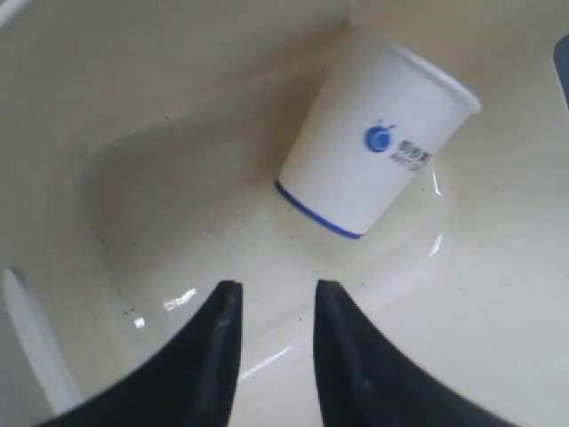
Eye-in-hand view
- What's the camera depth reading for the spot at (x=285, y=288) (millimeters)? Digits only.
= 244
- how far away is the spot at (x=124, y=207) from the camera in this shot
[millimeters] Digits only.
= 210
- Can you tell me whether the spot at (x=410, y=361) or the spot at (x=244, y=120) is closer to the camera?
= spot at (x=410, y=361)
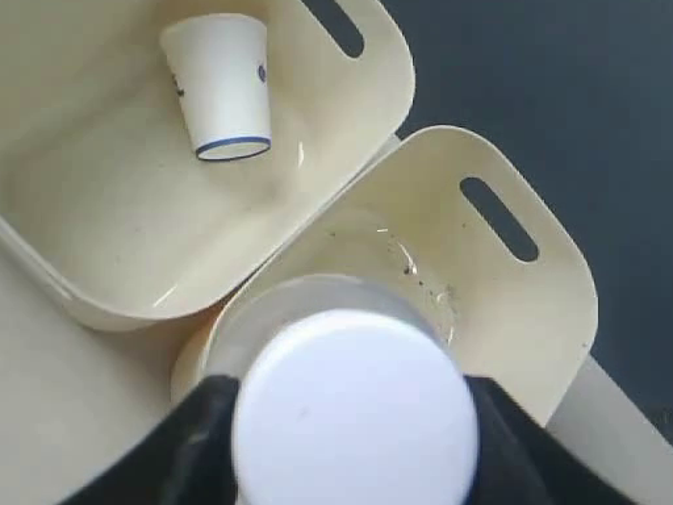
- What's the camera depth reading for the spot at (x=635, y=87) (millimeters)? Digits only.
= 694
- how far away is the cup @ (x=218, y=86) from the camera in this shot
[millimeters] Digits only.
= 434
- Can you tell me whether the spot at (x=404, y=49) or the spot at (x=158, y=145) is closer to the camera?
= spot at (x=404, y=49)
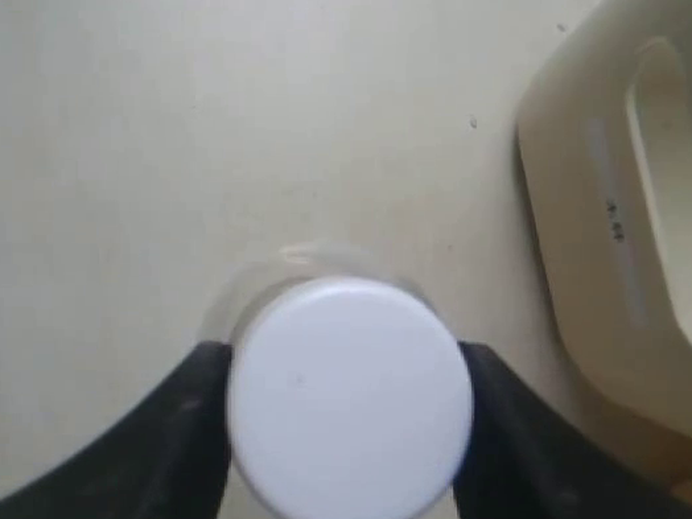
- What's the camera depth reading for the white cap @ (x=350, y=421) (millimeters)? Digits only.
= 92
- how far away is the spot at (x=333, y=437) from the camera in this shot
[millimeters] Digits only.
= 91
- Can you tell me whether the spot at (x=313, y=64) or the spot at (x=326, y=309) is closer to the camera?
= spot at (x=326, y=309)
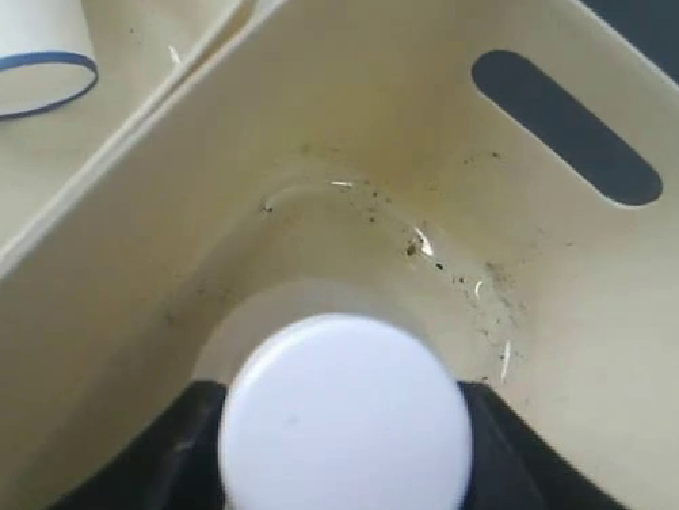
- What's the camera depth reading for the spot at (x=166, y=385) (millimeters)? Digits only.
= 256
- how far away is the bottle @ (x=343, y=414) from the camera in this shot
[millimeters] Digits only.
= 92
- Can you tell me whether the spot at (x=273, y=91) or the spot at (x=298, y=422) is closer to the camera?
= spot at (x=298, y=422)
